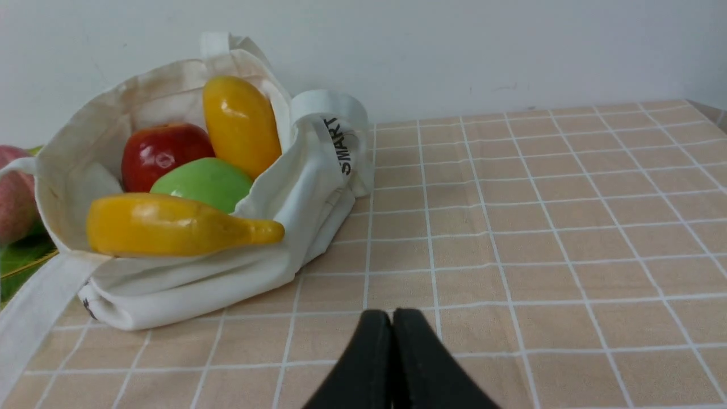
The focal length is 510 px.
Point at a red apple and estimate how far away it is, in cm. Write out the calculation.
Position in the image: (165, 145)
Edges: (121, 172), (203, 129)
Apparent size = √((203 - 121)² + (172 - 129)²) = 93 px
Real size ≈ 7.1 cm
Depth = focal length · real size / apparent size = 510 · 7.1 / 93 = 38.9 cm
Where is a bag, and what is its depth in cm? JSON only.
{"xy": [140, 293], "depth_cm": 33.0}
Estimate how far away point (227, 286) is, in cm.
34.4
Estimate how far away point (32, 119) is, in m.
0.595
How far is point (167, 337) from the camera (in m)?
0.348
